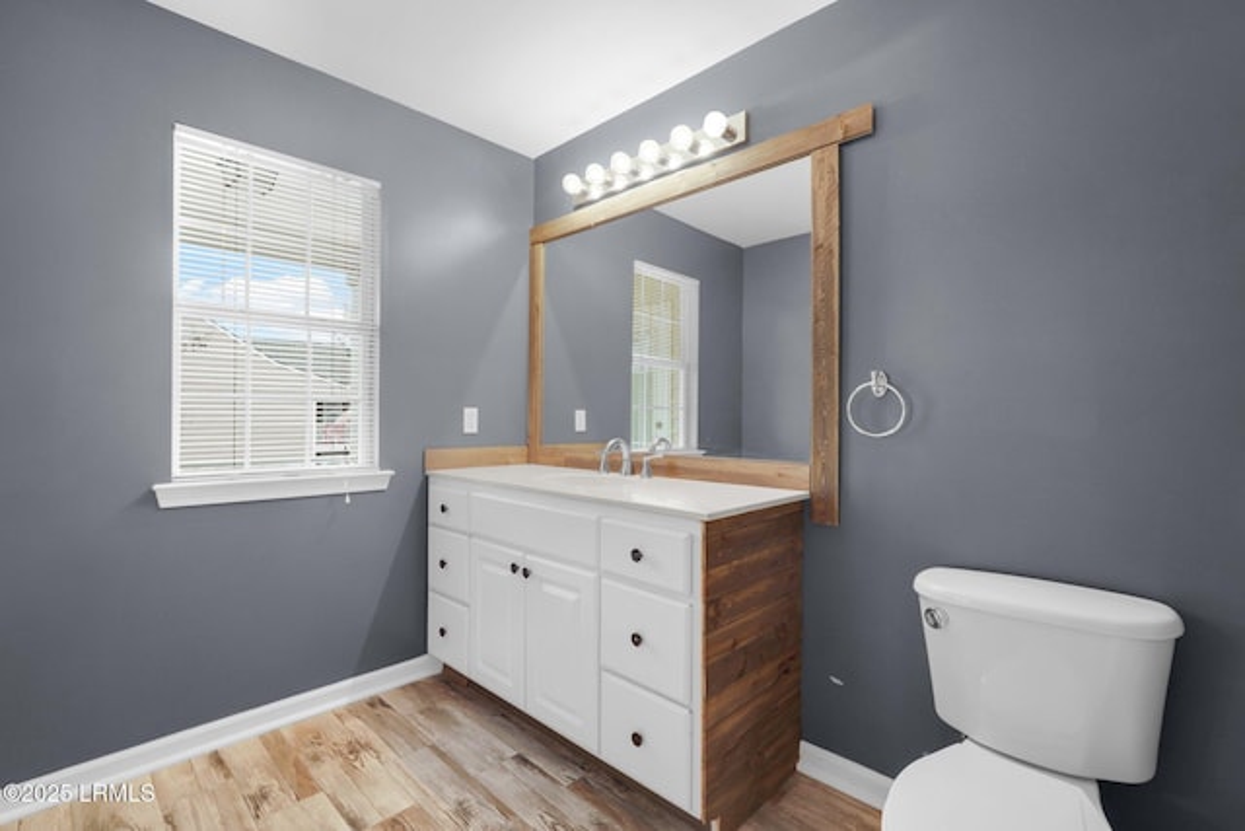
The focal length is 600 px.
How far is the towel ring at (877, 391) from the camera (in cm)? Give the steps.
Opposite edges: (852, 430), (898, 388)
Physical size ~ 17.3 cm
Size in pixels = sqrt((898 - 852)**2 + (430 - 388)**2) = 62 px
Depth = focal length * physical size / size in pixels = 600 * 17.3 / 62 = 167.4 cm
